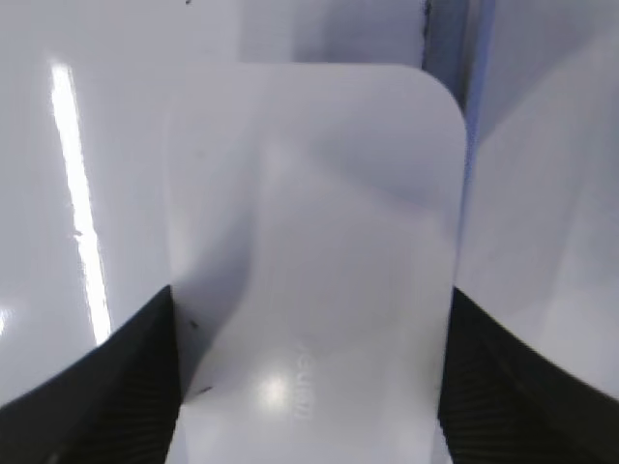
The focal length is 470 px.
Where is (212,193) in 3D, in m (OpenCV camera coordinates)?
(-0.020, -0.004, 0.095)

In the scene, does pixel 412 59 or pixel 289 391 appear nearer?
pixel 289 391

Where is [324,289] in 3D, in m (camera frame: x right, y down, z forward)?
(0.003, 0.016, 0.101)

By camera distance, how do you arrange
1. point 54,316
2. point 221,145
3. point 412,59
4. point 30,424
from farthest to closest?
point 54,316 → point 412,59 → point 221,145 → point 30,424

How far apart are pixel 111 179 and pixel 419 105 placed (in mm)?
110

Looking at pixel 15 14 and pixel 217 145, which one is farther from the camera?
pixel 15 14

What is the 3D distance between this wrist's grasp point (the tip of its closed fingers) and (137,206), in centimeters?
7.4

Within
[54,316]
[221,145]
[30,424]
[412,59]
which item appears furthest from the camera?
[54,316]

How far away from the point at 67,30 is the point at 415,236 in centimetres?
11.7

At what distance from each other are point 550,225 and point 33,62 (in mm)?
169

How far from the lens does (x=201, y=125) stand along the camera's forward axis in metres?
0.091

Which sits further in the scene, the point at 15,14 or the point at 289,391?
the point at 15,14

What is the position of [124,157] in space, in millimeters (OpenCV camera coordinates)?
(-60, -18, 152)

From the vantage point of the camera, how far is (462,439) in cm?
9.6

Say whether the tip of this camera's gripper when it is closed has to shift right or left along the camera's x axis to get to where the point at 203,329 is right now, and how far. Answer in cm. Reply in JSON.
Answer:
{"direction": "left", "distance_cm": 2.3}

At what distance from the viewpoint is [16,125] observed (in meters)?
0.153

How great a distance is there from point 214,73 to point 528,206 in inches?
4.41

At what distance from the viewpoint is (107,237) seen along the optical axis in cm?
16.5

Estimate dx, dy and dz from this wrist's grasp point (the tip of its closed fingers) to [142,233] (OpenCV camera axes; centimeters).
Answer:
(-5.7, -1.9, 4.2)

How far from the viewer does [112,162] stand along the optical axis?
6.05 inches

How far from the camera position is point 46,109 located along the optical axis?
0.490ft

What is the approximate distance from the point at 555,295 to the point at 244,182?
0.126 m

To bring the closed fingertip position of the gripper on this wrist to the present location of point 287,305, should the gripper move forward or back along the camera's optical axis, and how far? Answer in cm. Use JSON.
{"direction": "back", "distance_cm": 1.9}

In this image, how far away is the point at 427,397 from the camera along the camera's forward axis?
109 millimetres

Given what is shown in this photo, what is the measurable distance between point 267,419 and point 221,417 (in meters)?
0.011

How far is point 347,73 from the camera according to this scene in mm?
86

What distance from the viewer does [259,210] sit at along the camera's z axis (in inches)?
3.75
